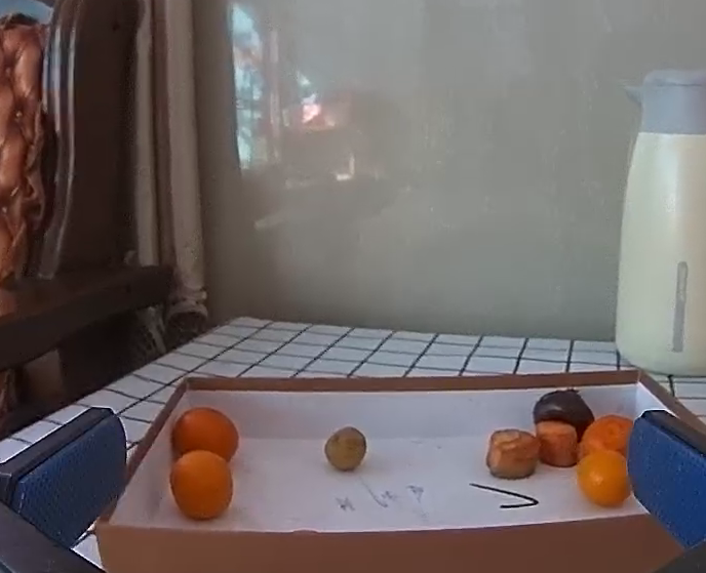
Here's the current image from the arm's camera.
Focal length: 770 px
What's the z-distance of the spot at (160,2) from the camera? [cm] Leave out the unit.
84.6
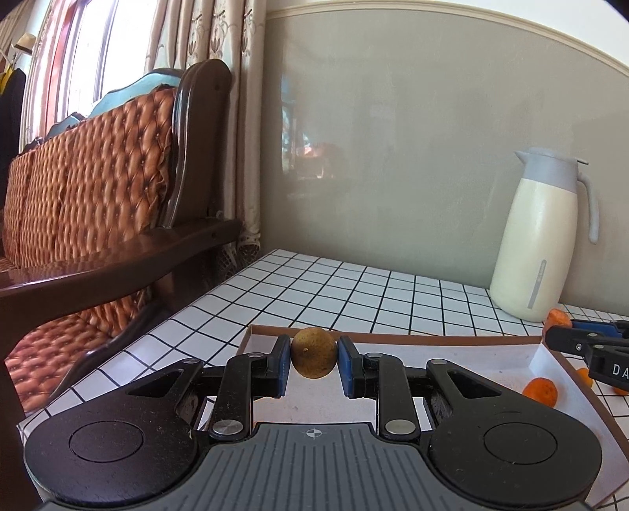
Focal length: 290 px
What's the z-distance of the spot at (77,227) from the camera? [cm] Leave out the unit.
55.7
